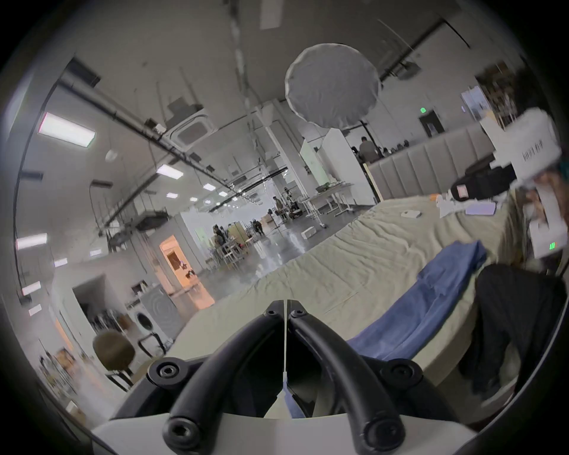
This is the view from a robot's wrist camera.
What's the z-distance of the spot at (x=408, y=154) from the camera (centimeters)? 85.6 cm
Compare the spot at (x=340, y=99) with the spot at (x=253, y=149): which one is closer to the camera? the spot at (x=340, y=99)
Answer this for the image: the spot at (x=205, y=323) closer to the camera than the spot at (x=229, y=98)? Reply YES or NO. YES
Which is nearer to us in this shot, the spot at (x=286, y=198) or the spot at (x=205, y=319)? the spot at (x=205, y=319)
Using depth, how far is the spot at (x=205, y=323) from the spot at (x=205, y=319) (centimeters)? 8.4 cm
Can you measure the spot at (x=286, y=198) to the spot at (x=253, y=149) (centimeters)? 310.7 cm
